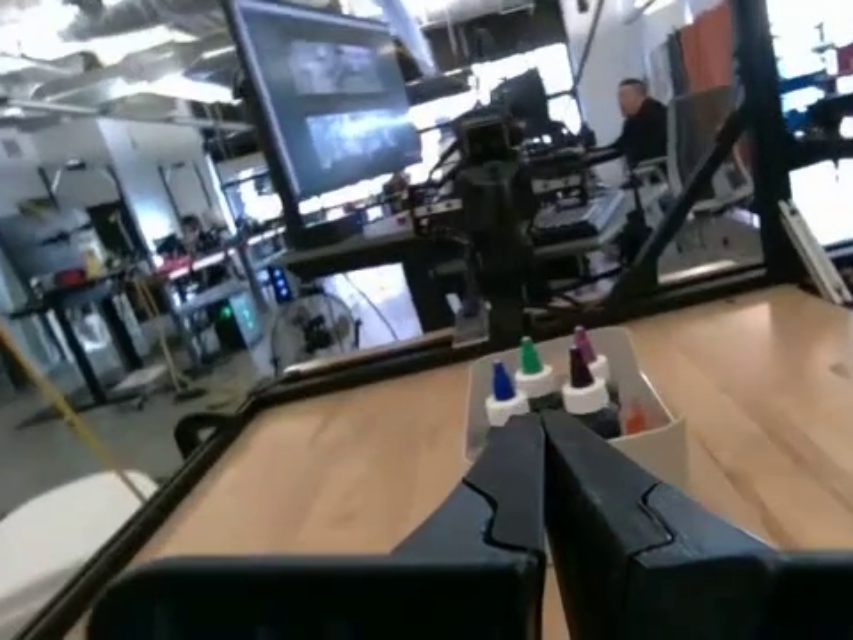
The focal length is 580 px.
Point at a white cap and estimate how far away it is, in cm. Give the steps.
Pixel: (589, 399)
Opposite edges: (564, 401), (606, 394)
Size in pixels = √((606 − 564)² + (401 − 394)²) = 43 px
Physical size ≈ 2.8 cm
Distance from the camera = focal length × physical size / size in pixels = 580 × 2.8 / 43 = 37.8 cm
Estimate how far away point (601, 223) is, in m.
1.007
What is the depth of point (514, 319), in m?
0.767
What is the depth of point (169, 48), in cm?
452.1
